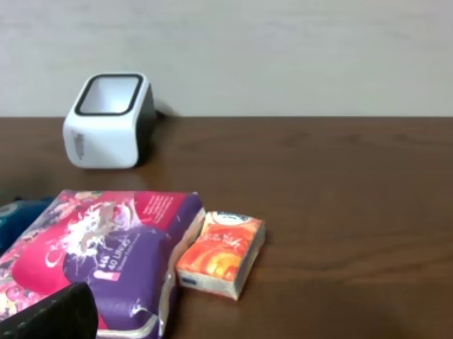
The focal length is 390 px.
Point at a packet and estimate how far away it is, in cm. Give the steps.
Position in the image: (214, 264)
Edge pixels: (203, 291), (237, 215)
Size in the image = √((237 - 203)² + (291 - 215)²) = 83 px
Actual size ≈ 6.7 cm
Depth = focal length · actual size / size in the image = 390 · 6.7 / 83 = 31.5 cm
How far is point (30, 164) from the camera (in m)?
0.478
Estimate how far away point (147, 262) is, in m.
0.260
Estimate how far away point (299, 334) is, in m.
0.271
